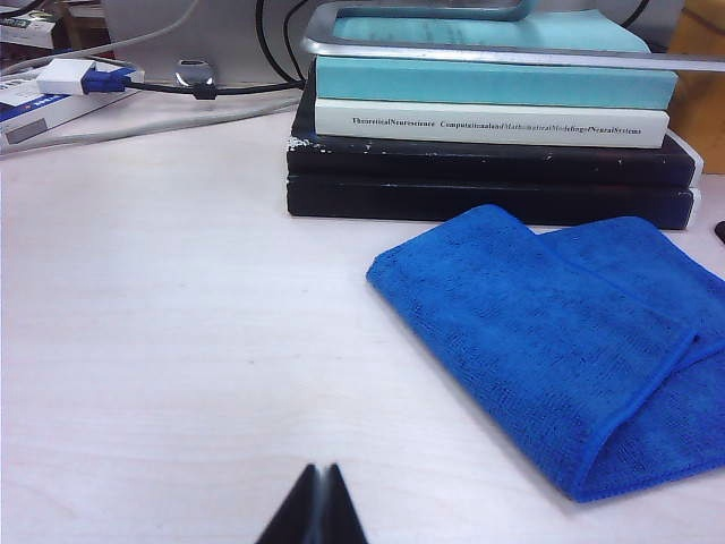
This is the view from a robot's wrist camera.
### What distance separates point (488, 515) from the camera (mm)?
210 mm

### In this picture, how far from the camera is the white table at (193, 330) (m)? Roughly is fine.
0.28 m

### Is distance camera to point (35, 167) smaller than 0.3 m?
nope

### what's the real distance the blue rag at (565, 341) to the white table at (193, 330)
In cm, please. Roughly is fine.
20 cm

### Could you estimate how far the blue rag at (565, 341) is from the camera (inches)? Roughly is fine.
11 in

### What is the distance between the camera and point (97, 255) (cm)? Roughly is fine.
33 cm

